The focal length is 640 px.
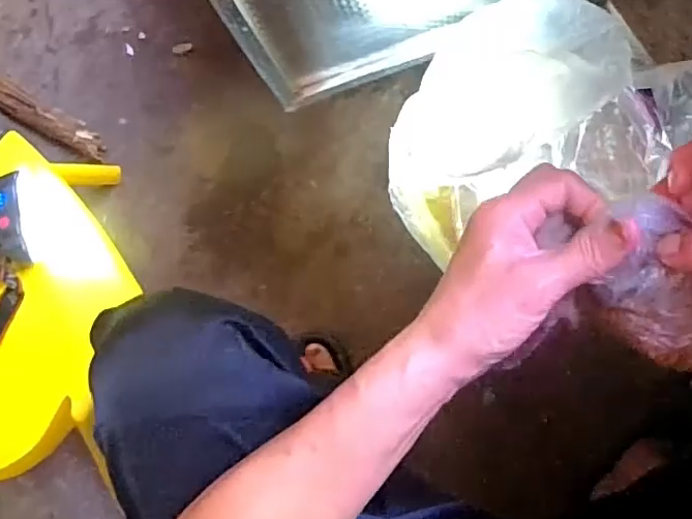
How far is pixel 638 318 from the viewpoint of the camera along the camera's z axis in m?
0.307

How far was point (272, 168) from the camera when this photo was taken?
886 millimetres

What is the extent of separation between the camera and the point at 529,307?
28.8cm

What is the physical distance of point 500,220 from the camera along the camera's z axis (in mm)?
306

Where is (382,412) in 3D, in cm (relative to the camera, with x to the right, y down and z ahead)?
(1.5, 7.5, 31.0)

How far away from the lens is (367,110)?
0.843m

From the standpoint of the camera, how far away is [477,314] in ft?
0.966

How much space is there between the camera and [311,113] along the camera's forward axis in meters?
0.878

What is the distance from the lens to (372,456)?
1.047 feet

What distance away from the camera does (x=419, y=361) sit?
30.2 centimetres
